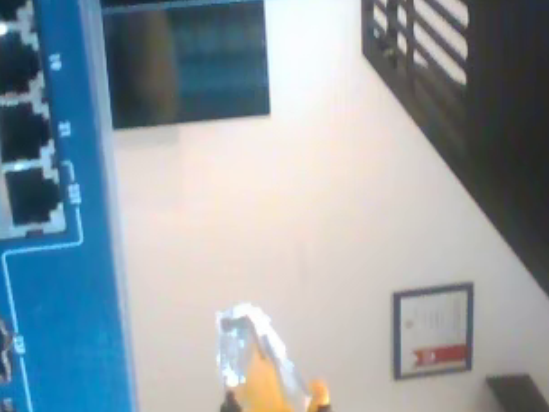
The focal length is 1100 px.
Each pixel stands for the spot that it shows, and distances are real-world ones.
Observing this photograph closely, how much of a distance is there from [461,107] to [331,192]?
7.157 ft

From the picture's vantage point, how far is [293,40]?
250.8cm

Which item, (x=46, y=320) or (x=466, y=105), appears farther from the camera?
(x=466, y=105)

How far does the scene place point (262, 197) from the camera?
2650 mm

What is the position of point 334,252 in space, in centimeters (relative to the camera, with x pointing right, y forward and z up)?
(15.0, 272.2, -11.4)

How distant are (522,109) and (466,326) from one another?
8.167 feet

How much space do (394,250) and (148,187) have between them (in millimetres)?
629

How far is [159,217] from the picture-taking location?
104.39 inches

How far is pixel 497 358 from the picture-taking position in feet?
9.441

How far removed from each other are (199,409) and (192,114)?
78.4 centimetres

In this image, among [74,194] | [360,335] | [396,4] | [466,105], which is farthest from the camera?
[360,335]

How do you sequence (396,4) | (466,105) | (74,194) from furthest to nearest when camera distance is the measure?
(396,4), (466,105), (74,194)

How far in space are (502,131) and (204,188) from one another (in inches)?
87.30

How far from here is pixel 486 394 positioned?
2.915 m

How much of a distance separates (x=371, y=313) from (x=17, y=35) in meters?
2.625

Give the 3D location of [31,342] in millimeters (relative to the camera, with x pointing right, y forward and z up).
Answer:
(-52, 236, -29)

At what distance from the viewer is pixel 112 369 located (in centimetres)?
24.3

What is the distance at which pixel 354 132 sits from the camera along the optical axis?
8.534 ft

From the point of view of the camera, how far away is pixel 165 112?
2.664m

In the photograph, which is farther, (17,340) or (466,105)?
(466,105)

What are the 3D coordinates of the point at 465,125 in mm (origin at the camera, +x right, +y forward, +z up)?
(83, 476, 35)

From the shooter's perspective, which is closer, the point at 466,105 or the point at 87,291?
the point at 87,291

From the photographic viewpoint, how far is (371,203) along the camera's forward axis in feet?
8.787
